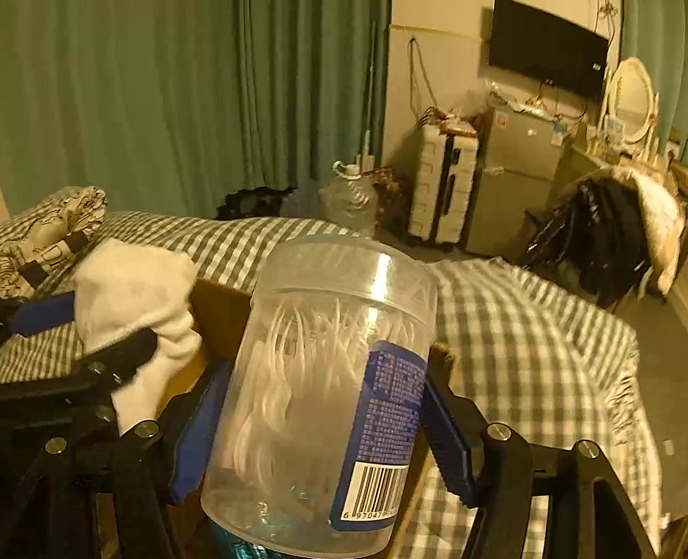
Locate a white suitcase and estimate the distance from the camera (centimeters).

(443, 184), 150.0 cm

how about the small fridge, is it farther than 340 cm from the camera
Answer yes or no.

no

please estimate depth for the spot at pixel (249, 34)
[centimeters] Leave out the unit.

154.8

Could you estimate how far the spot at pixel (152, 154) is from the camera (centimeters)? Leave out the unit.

119.3

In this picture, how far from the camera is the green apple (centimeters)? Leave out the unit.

can't see any green apple

